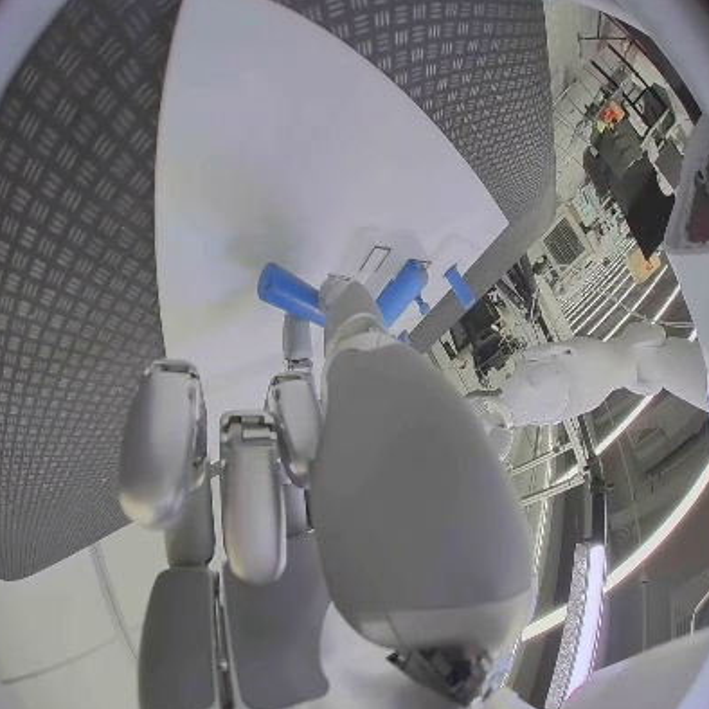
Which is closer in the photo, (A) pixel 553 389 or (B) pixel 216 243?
(B) pixel 216 243

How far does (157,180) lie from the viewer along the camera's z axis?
0.06 m

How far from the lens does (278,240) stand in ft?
0.40

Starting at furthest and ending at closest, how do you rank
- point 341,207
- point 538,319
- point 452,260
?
point 538,319
point 452,260
point 341,207

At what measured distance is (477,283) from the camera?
18.08 inches

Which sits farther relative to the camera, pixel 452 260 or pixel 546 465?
pixel 546 465

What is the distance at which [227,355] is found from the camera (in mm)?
165

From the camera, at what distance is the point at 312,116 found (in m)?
0.08

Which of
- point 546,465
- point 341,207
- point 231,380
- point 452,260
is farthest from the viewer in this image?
point 546,465

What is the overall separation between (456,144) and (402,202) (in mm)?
53

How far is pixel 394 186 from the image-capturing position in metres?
0.14

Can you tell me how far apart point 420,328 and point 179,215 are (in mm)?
424

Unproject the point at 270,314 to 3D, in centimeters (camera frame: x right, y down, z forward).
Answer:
(-5.8, -2.3, 16.3)

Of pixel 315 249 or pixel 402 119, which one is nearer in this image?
pixel 402 119

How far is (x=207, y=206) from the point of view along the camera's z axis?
86 mm

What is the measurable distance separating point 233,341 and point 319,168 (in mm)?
108

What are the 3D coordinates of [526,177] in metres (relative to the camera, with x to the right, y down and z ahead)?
(0.201, -0.172, 0.220)

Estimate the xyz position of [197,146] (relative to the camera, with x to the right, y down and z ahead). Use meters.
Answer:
(-0.056, -0.063, 0.067)

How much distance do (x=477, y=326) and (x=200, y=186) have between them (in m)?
1.75

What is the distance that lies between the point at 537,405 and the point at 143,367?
45.3cm

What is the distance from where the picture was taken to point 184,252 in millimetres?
93

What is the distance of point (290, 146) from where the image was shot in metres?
0.09

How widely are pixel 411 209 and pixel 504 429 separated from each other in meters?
0.29
